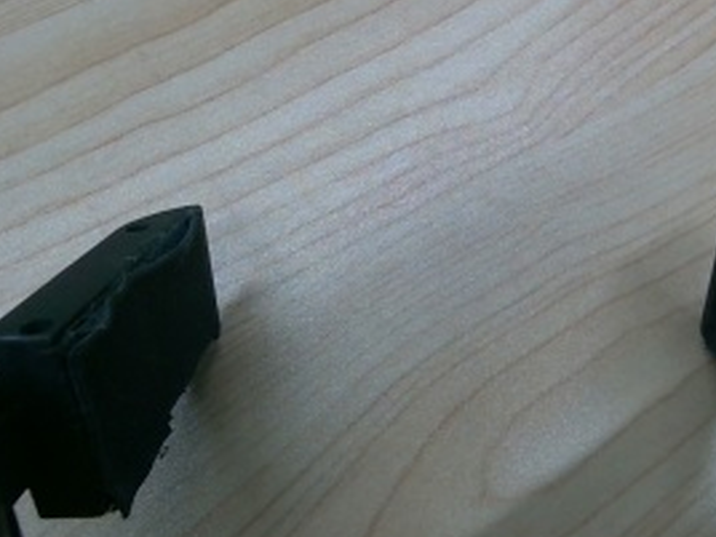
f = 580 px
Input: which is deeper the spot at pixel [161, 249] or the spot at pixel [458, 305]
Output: The spot at pixel [458, 305]
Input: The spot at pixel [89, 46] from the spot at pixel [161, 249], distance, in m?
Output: 0.073 meters
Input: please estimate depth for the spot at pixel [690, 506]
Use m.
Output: 0.086 meters
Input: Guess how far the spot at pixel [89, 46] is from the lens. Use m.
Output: 0.129 meters
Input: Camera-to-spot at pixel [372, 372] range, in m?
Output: 0.099 meters
